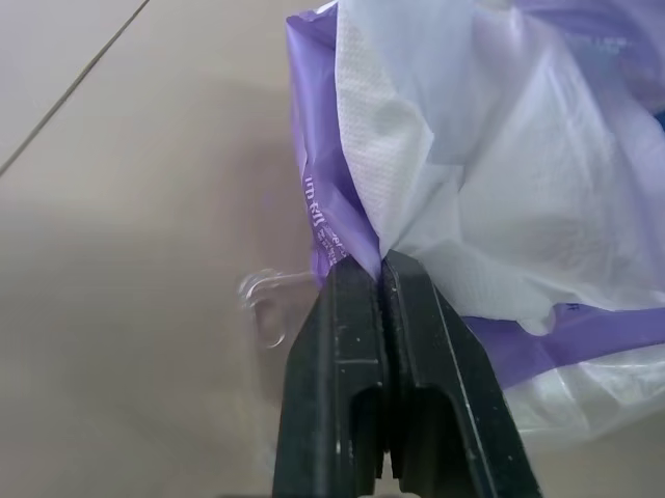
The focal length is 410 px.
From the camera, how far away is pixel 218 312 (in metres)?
0.13

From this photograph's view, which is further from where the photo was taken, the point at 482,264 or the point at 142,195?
the point at 142,195

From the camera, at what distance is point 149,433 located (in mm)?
110

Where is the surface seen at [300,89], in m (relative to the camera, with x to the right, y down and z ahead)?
(-0.008, -0.038, 0.095)

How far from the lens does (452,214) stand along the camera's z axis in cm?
10.4

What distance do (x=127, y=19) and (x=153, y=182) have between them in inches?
3.50

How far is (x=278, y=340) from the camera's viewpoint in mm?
128

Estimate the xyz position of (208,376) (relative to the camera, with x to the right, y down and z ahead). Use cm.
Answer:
(-3.7, 3.7, 12.0)

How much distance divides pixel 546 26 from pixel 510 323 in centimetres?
10.4

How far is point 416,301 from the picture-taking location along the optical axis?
0.231ft

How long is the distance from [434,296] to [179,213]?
0.335 feet

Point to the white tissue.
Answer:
[488, 177]

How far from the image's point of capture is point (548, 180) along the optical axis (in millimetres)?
119

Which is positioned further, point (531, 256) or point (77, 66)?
point (77, 66)

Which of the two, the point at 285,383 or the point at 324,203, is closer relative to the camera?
the point at 285,383

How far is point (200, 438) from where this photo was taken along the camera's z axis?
0.11m

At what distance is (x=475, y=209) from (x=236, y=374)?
0.08 metres

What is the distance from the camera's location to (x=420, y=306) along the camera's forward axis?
0.07m
